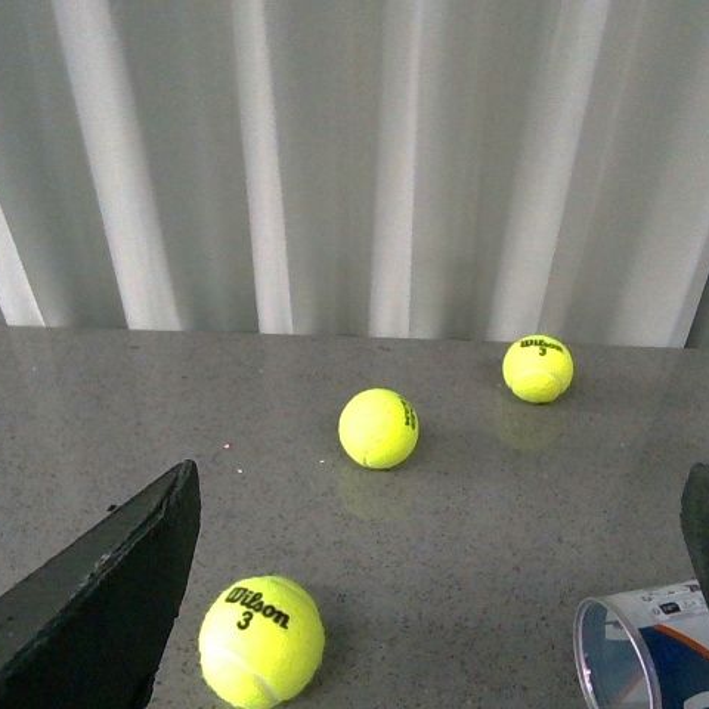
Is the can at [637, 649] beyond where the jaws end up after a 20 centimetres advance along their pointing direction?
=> No
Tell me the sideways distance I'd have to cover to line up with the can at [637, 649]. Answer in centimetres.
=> Right by 11.2 centimetres
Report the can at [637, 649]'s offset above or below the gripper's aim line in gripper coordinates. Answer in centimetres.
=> Down by 18.7 centimetres
